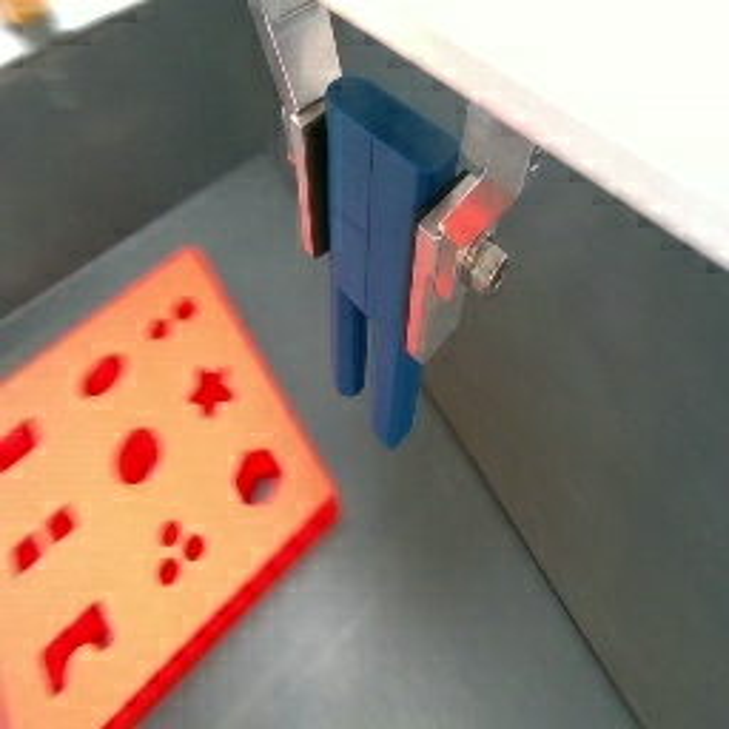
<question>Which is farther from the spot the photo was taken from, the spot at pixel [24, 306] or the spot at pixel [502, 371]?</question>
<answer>The spot at pixel [24, 306], by depth.</answer>
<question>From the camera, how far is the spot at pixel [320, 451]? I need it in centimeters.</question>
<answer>The spot at pixel [320, 451] sits about 39.2cm away.</answer>
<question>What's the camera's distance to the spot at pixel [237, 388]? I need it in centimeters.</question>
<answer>About 36.0cm.</answer>
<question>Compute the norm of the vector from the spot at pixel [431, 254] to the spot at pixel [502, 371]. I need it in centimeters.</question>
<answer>Estimated: 27.0cm.</answer>
